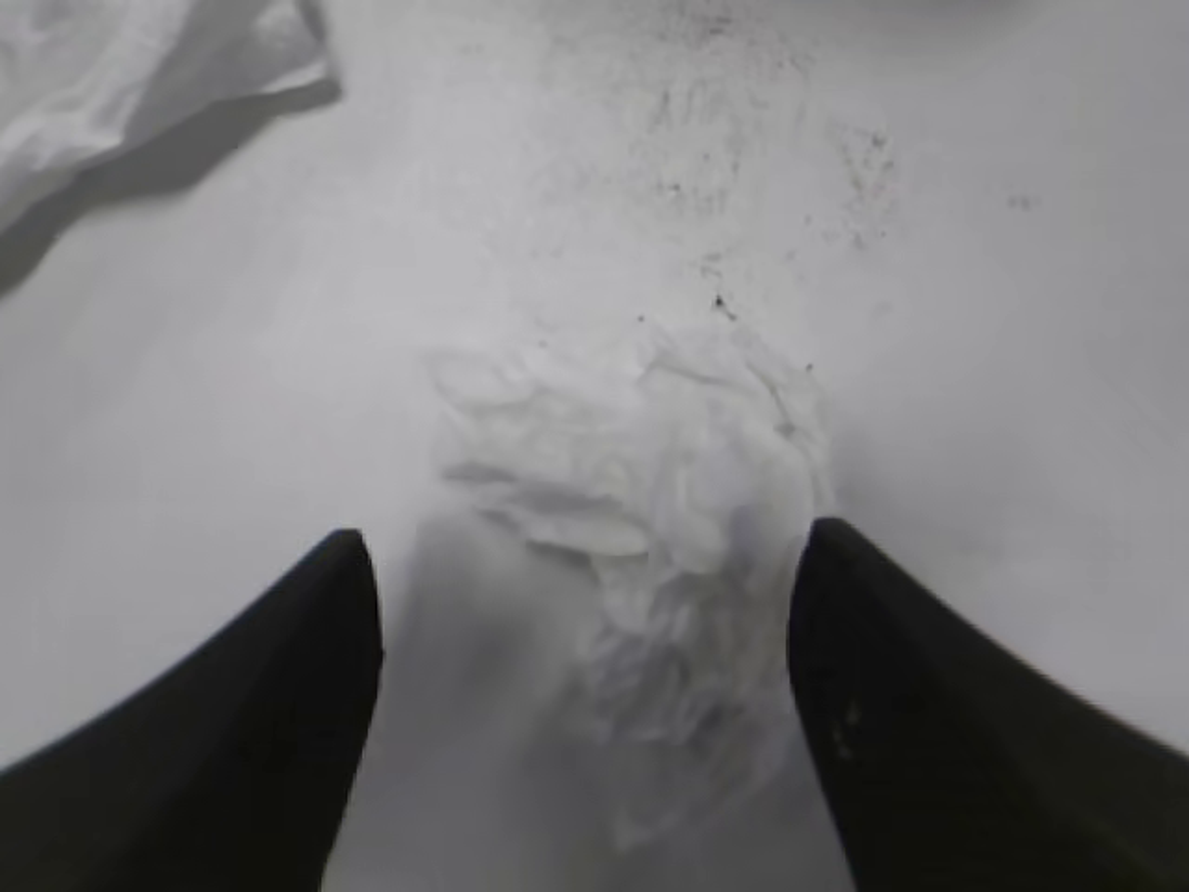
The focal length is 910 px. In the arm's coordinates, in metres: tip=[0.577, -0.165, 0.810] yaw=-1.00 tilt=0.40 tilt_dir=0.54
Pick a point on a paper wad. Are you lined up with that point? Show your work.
Paper wad: pixel (641, 491)
Going straight down, the gripper lands at: (585, 569)
Offset right in the picture ~ 0.008 m
Offset up in the picture ~ 0.013 m
Picture right, in the arm's axes = (cos(yaw), sin(yaw)) = (cos(-1.00), sin(-1.00)) = (0.540, -0.841)
Picture up, in the arm's axes = (-sin(yaw), cos(yaw)) = (0.841, 0.540)
Move = offset right * picture right + offset up * picture up = 0.008 * (0.540, -0.841) + 0.013 * (0.841, 0.540) = (0.015, 0.000) m
Target = tip + move = (0.577, -0.165) + (0.015, 0.000) = (0.592, -0.165) m
Length of the move = sqrt(0.015**2 + 0.000**2) = 0.015 m
Lined up (within 0.02 m)? 0.015 < 0.02, so yes
